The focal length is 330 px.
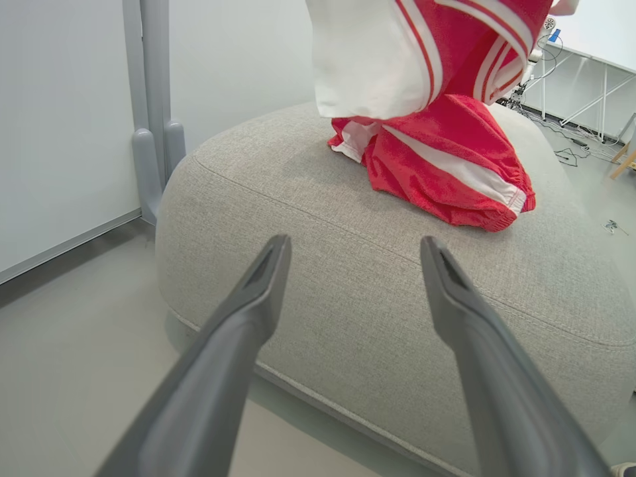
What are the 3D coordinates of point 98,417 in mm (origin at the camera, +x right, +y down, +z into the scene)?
(-281, 230, 432)

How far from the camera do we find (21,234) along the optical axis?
485 millimetres

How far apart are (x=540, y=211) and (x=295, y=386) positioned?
1.187 feet

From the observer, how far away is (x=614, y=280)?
301mm

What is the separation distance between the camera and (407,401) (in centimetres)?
32.3

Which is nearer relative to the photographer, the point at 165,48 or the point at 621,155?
the point at 165,48

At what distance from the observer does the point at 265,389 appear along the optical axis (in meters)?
0.500

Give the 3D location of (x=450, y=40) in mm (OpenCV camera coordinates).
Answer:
(104, -155, 236)

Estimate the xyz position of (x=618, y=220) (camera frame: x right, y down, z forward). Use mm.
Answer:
(1603, -95, 1546)

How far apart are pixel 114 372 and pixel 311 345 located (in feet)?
1.055

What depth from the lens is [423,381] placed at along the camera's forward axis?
0.303m

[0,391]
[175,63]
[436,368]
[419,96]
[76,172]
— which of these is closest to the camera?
[419,96]

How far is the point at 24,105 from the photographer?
41.6 centimetres

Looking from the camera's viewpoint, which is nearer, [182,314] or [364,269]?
[364,269]

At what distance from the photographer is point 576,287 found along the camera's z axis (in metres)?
0.278

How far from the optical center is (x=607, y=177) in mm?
2076

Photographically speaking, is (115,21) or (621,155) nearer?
(115,21)

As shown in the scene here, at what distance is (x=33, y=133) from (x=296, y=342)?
444 millimetres

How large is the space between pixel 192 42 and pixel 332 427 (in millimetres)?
688

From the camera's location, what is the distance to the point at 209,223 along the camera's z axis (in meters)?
0.348

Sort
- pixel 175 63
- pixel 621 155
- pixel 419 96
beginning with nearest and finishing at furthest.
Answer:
pixel 419 96
pixel 175 63
pixel 621 155

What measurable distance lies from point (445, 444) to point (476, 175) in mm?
279

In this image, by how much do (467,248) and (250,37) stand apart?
0.669 meters
